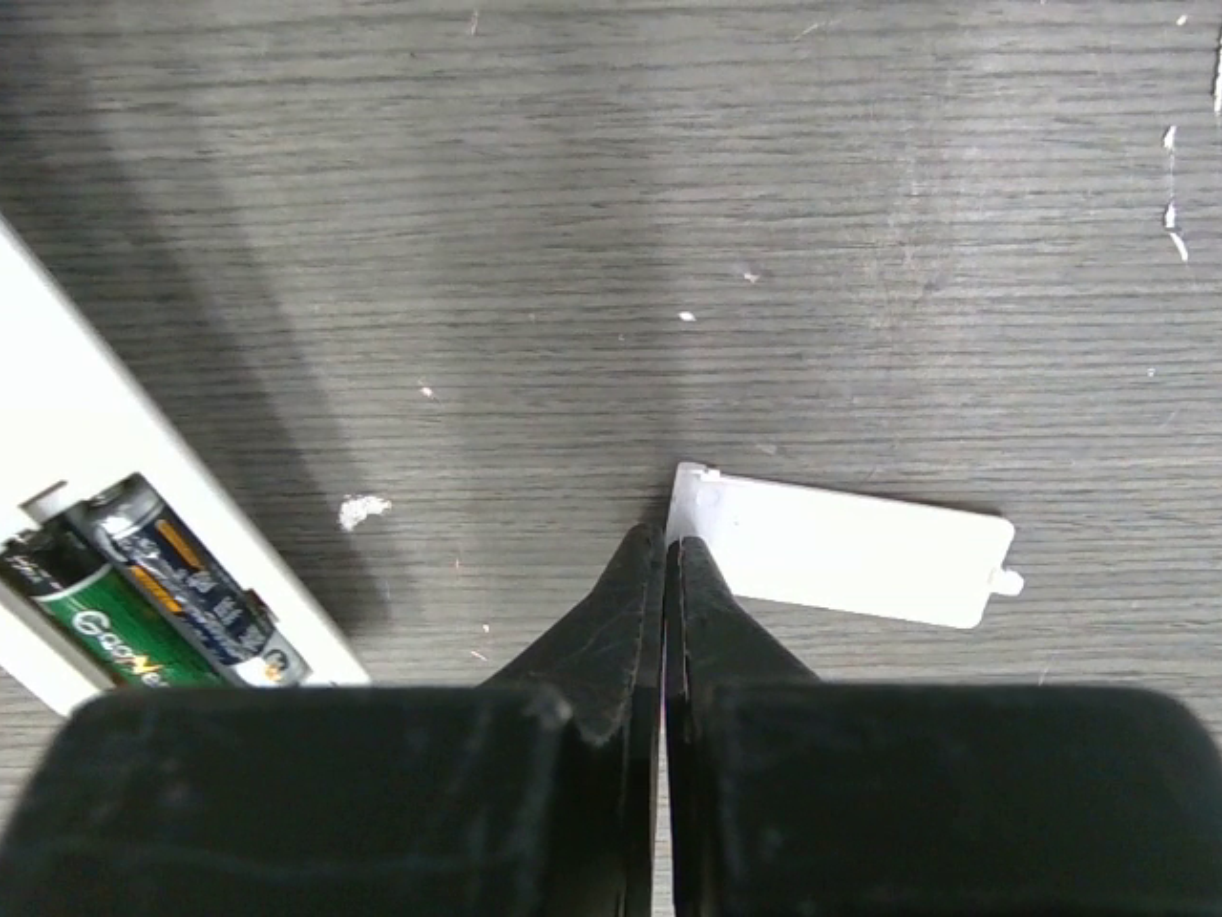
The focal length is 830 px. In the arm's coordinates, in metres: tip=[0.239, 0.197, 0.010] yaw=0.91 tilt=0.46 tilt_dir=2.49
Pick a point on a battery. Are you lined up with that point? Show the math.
Battery: at (50, 564)
Where the gripper would land: (665, 546)
Offset right in the image ≈ -0.096 m
Offset up in the image ≈ 0.009 m, after correcting for the viewing angle (in raw pixels, the point is below the landing spot)
Image right, in the arm's axes = (cos(yaw), sin(yaw)) = (cos(0.91), sin(0.91)) = (0.614, 0.790)
Image up, in the arm's axes = (-sin(yaw), cos(yaw)) = (-0.790, 0.614)
Move = offset right × image right + offset up × image up = -0.096 × (0.614, 0.790) + 0.009 × (-0.790, 0.614) = (-0.066, -0.070) m
Goal = tip + move = (0.239, 0.197) + (-0.066, -0.070) = (0.173, 0.127) m
Length of the move = √((-0.066)² + (-0.070)²) = 0.096 m
Lined up (within 0.02 m)? 0.096 ≥ 0.02, so no
